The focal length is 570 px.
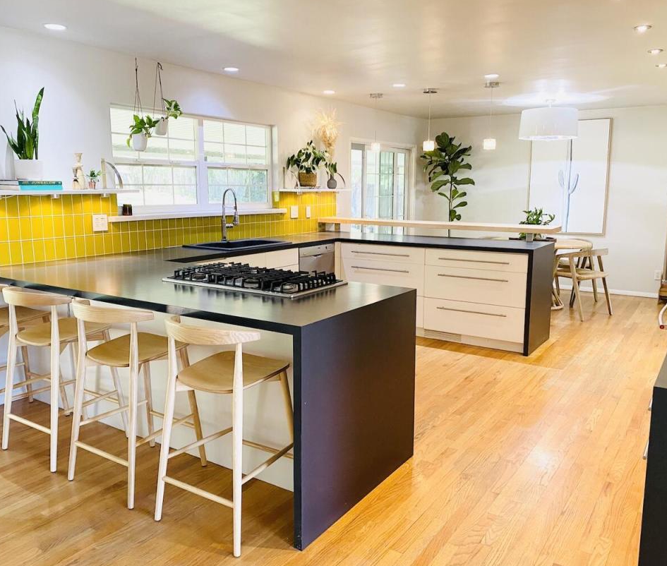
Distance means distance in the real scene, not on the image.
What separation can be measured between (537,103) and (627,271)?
2.48 metres

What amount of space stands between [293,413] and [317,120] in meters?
4.44

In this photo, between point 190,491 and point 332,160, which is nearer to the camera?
point 190,491

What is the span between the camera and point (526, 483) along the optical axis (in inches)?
104

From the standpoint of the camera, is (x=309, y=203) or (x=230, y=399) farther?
(x=309, y=203)

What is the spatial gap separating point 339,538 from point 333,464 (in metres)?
0.28

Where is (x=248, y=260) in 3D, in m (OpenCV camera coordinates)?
(-0.67, -0.17, 4.46)

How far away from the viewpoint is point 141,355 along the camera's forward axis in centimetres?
258

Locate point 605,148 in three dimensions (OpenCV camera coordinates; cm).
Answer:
(347, -171, 722)

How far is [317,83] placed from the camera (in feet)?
17.7

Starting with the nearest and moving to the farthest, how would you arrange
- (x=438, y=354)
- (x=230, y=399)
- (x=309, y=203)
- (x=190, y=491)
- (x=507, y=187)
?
(x=190, y=491) → (x=230, y=399) → (x=438, y=354) → (x=309, y=203) → (x=507, y=187)

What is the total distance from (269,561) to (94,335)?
1625 mm

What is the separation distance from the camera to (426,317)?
16.7 ft

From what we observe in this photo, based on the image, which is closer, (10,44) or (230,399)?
(230,399)

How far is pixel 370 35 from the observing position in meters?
3.71

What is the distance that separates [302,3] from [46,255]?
235 centimetres

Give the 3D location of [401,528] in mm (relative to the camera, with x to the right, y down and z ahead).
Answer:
(278, 996, 2306)

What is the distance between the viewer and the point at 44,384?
147 inches

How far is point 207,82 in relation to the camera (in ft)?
16.1

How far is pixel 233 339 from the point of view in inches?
80.5

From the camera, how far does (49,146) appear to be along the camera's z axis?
3.82m

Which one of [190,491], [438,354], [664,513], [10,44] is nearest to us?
[664,513]

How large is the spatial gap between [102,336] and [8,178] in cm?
137
